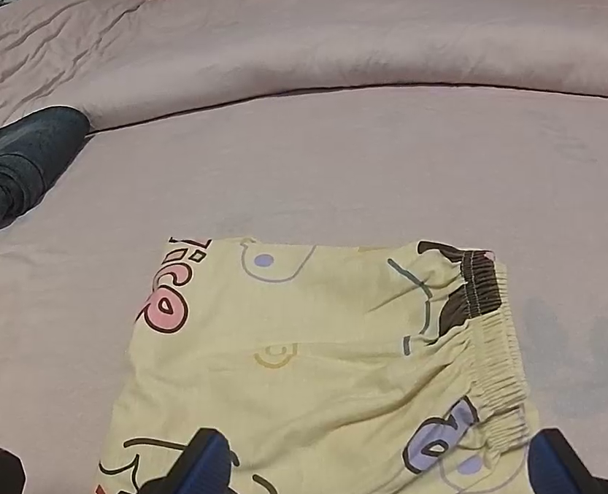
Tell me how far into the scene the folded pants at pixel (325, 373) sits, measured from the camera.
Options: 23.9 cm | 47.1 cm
23.9 cm

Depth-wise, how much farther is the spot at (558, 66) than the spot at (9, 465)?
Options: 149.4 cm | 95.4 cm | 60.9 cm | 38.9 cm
38.9 cm

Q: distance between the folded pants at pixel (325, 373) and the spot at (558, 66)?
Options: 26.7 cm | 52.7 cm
52.7 cm

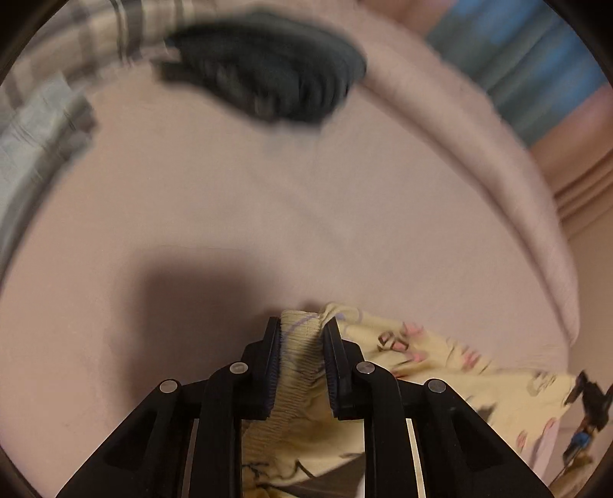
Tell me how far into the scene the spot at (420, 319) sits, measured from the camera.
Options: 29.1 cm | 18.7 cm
18.7 cm

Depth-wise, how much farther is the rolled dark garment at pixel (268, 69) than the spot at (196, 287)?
2.4 cm.

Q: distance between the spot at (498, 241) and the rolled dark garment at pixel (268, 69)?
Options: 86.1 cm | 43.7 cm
43.7 cm

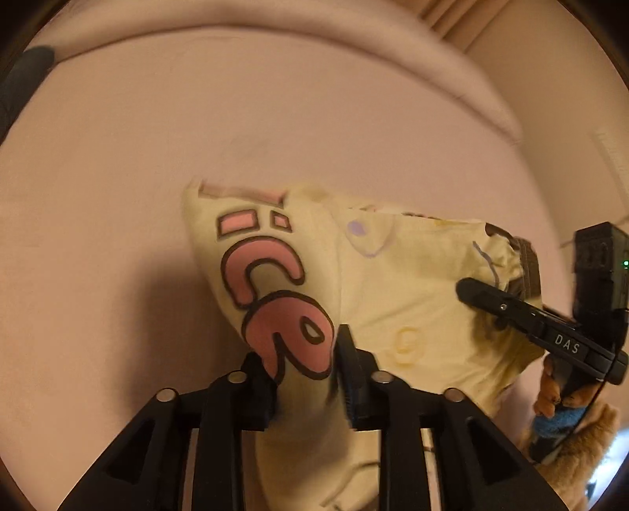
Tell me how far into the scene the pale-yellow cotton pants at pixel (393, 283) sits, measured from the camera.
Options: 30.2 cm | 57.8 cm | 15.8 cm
15.8 cm

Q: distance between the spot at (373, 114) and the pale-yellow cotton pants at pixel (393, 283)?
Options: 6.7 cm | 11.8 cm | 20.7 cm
20.7 cm

